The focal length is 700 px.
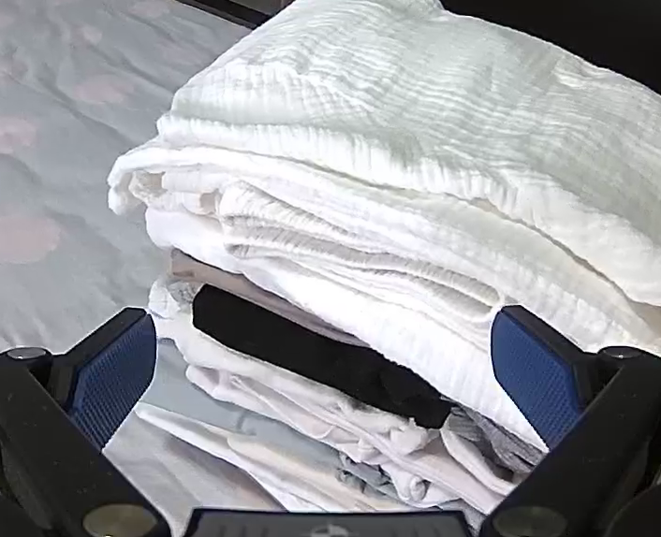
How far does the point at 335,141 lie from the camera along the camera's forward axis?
28.4 cm

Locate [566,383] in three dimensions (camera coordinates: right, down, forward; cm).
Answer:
(3.9, 2.0, 11.2)

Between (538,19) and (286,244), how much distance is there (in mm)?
1514

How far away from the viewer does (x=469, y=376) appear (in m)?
0.281

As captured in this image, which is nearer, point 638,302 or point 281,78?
point 638,302

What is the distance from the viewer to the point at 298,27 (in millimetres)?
384

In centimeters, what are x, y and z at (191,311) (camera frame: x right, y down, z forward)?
(-7.2, 2.3, 36.2)

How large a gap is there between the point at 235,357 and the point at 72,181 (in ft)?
1.215

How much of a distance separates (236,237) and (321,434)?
0.363 feet

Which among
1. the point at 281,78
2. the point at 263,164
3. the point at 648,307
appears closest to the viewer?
the point at 648,307

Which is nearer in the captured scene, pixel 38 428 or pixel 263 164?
pixel 38 428

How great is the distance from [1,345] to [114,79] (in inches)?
17.18

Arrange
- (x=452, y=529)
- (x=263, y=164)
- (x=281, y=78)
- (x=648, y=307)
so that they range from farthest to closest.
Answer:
(x=281, y=78) > (x=263, y=164) > (x=648, y=307) > (x=452, y=529)

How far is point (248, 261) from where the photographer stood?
1.050ft

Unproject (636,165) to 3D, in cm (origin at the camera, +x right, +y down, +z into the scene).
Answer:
(14.3, -4.5, 30.5)

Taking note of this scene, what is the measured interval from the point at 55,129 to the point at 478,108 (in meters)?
0.545

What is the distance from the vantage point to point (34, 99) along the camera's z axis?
0.762 meters

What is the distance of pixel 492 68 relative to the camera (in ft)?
1.149

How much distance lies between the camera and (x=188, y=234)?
0.331 metres

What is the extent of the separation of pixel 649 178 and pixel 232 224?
0.193 m

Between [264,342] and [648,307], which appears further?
[264,342]

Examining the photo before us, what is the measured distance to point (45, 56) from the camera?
0.848 m

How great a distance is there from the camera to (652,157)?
1.028ft
